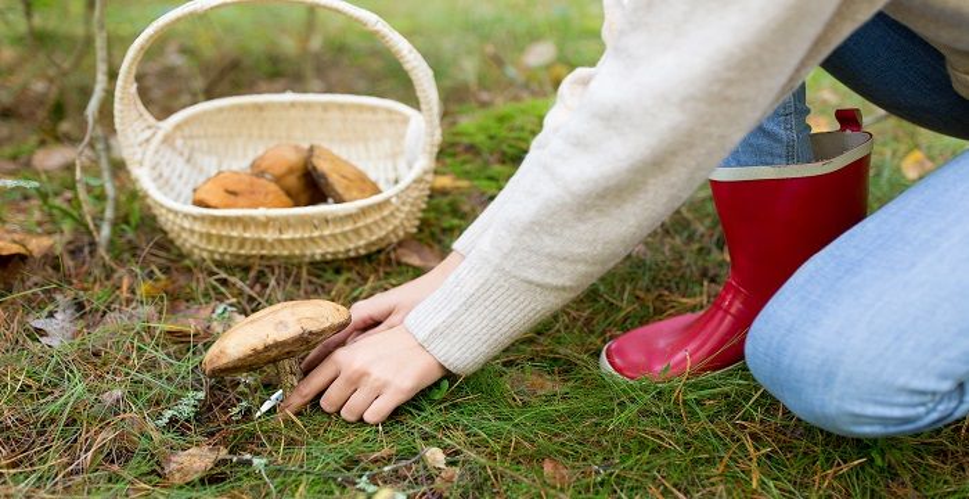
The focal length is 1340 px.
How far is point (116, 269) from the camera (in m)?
1.40
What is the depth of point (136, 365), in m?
1.21
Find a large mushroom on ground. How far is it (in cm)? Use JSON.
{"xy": [276, 338], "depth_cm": 104.7}
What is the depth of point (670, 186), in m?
0.96
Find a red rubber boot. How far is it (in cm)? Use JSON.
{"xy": [757, 251], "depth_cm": 119.3}
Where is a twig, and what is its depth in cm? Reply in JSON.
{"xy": [321, 474], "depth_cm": 106.5}
